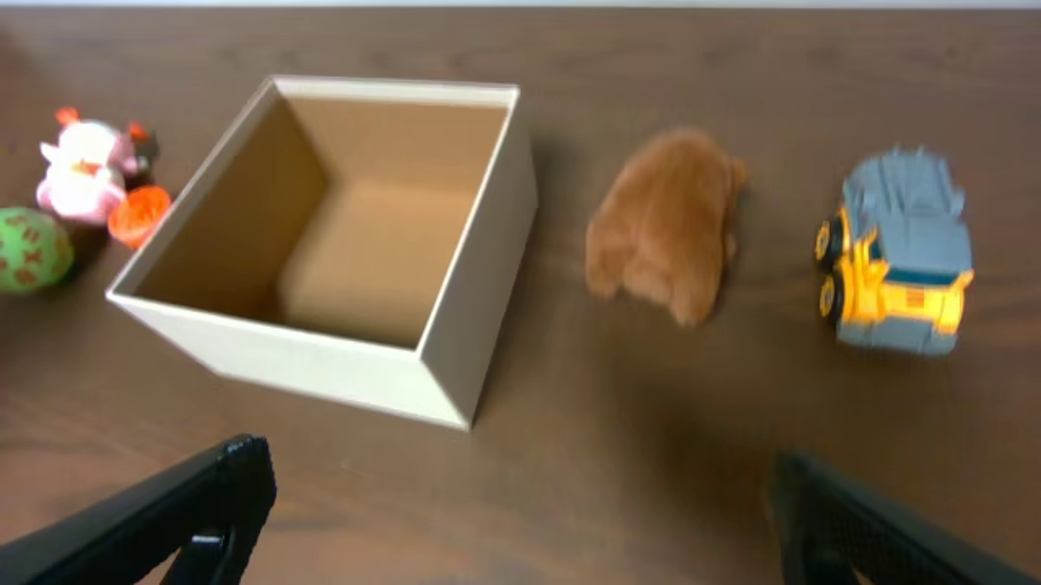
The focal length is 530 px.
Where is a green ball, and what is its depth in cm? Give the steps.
Position in the image: (34, 238)
Endpoints: (36, 212), (36, 290)
Span in pixels = 290 - 212 = 78 px
Real span ≈ 6.1 cm
Distance = focal length · real span / span in pixels = 530 · 6.1 / 78 = 41.4 cm
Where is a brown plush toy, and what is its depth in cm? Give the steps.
Position in the image: (659, 234)
Endpoints: (638, 296), (705, 135)
Span in pixels = √((705 - 638)² + (296 - 135)²) = 174 px
Real span ≈ 10.1 cm
Distance = focal length · real span / span in pixels = 530 · 10.1 / 174 = 30.8 cm
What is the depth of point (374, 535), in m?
0.292
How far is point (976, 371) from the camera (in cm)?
29.3
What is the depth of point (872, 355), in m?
0.307
